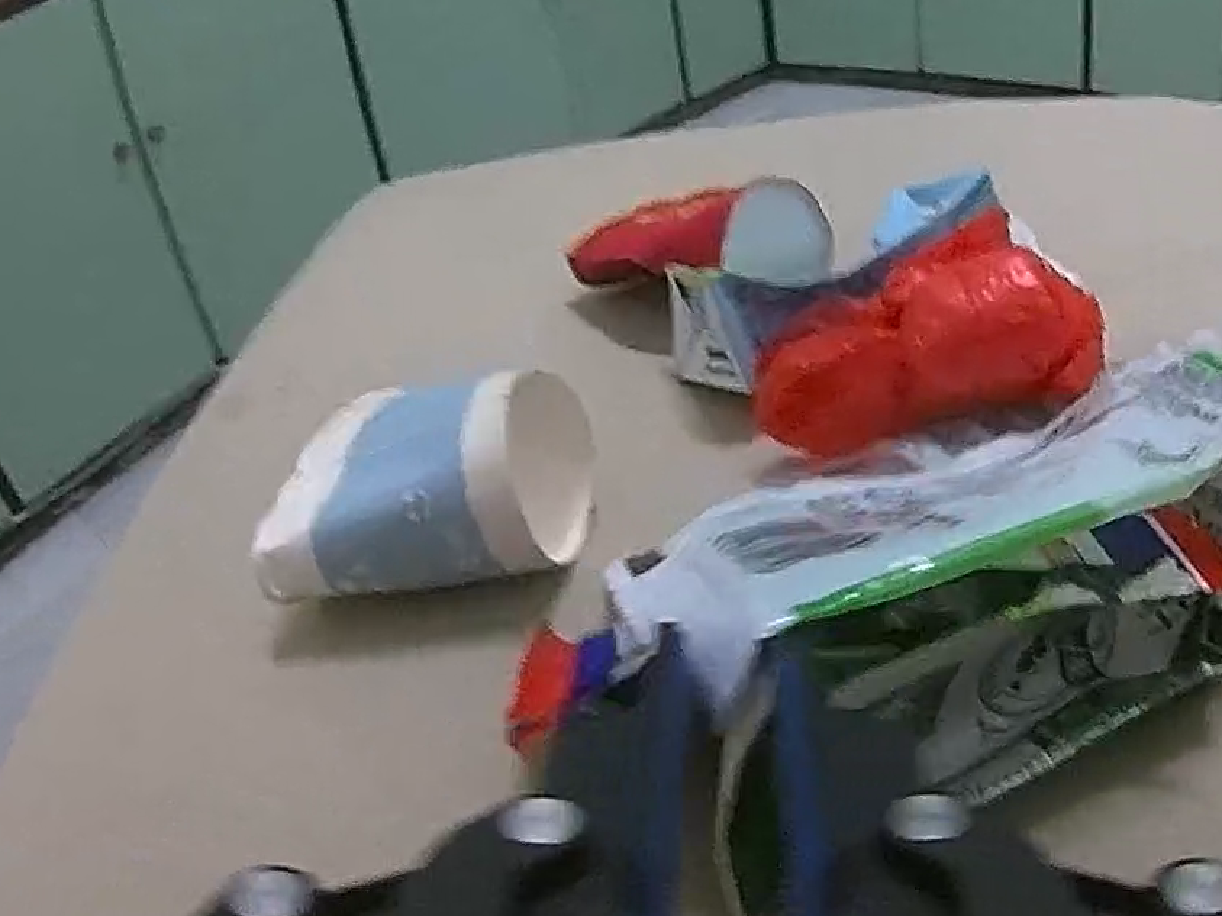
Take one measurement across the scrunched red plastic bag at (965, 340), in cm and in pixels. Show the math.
Real size ≈ 8.5 cm
Opposite edges: (783, 442), (1070, 282)
Apparent size = √((1070 − 783)² + (442 − 282)²) = 329 px
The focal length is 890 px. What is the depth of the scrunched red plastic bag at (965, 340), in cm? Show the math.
Distance from the camera = focal length × real size / apparent size = 890 × 8.5 / 329 = 23.0 cm
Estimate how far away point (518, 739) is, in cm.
17.4
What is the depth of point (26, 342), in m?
1.02
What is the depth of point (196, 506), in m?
0.27
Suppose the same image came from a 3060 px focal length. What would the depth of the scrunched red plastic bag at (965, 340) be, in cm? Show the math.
Distance from the camera = focal length × real size / apparent size = 3060 × 8.5 / 329 = 79.1 cm
